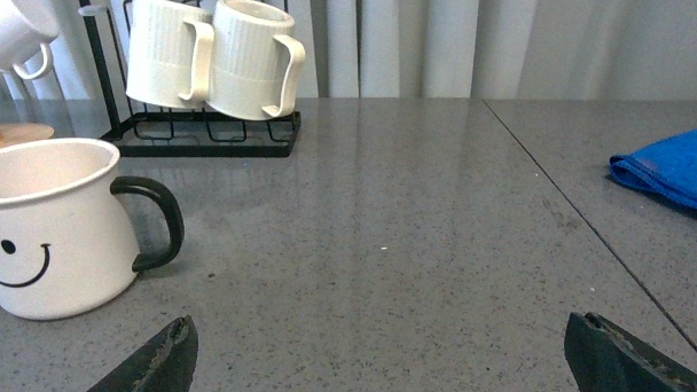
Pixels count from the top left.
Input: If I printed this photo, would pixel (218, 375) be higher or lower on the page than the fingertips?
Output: lower
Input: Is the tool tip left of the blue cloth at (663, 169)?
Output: yes
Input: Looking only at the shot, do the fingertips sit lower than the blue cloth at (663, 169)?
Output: yes
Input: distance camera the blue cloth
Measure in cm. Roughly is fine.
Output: approx. 41 cm
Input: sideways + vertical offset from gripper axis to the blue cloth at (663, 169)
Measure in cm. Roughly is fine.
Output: 29 cm to the right and 9 cm down
